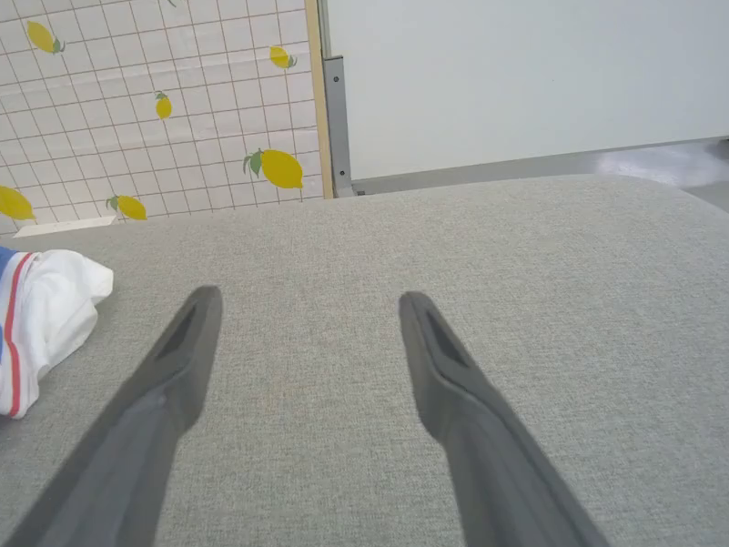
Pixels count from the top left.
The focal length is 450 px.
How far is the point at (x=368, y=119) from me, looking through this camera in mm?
1041 mm.

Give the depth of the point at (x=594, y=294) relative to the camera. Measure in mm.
291 mm.

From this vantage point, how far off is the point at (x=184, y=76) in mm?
763 mm.

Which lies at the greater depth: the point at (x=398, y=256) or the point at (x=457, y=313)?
The point at (x=398, y=256).

